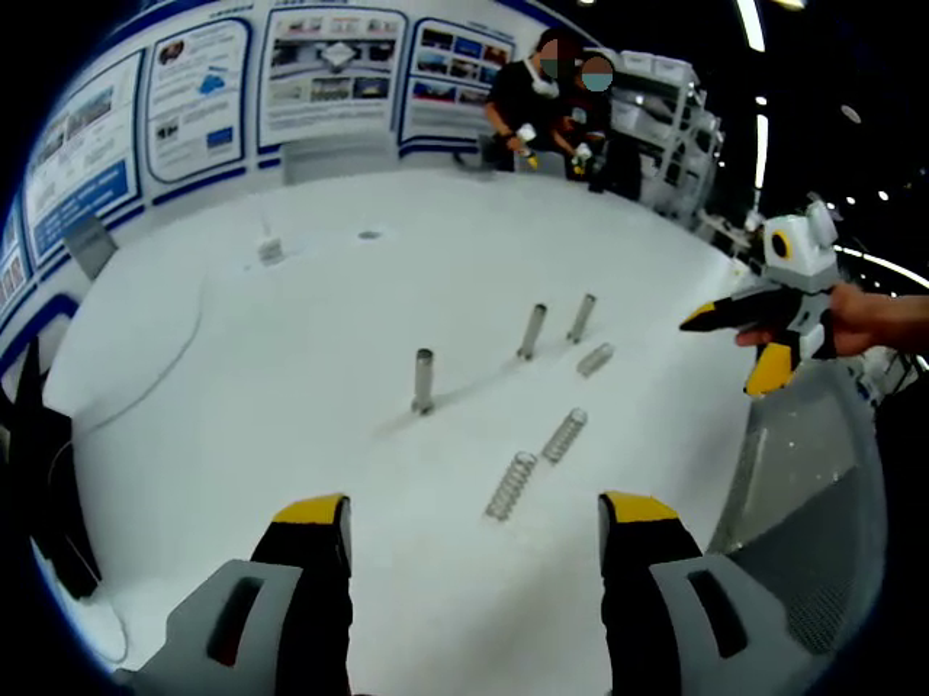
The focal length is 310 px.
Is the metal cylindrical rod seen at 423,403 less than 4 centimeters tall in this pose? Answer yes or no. no
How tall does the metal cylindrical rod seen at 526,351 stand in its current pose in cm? It stands 5.6 centimeters high.
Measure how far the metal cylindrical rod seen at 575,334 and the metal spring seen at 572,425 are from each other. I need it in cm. That's roughly 12.5 centimeters.
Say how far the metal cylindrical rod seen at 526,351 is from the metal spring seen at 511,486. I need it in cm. Looks like 13.5 centimeters.
